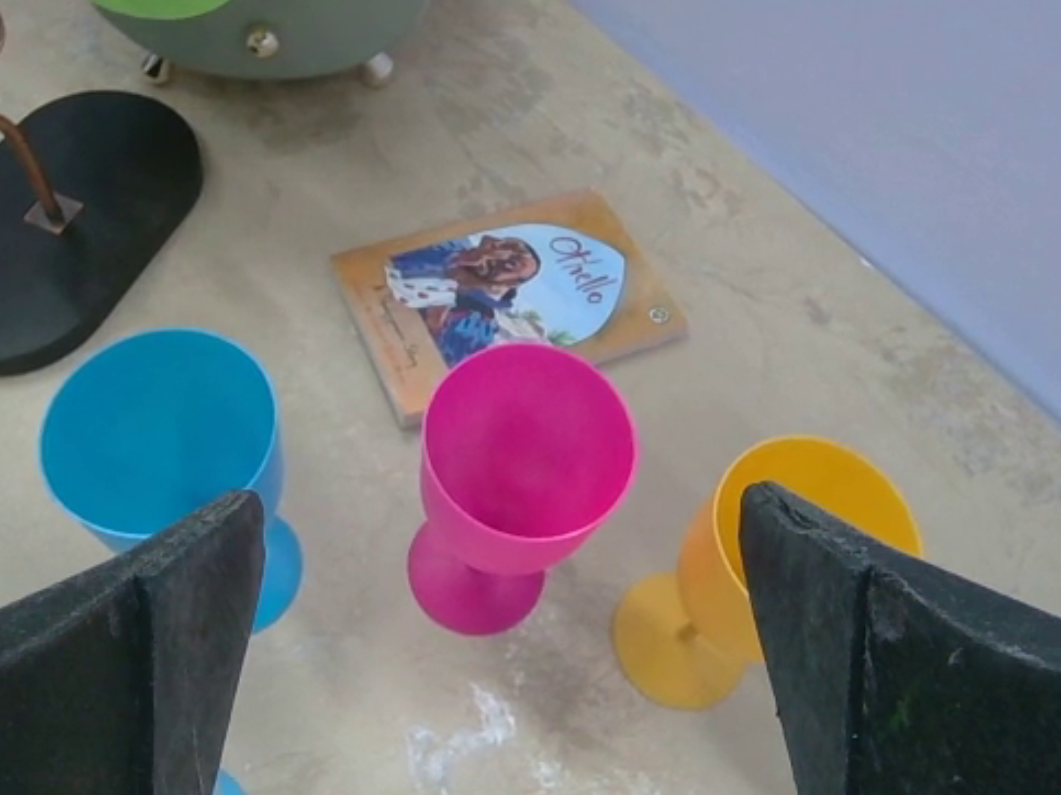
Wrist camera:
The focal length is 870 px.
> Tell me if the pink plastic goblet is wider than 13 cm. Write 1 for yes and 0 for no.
0
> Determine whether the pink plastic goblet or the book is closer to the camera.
the pink plastic goblet
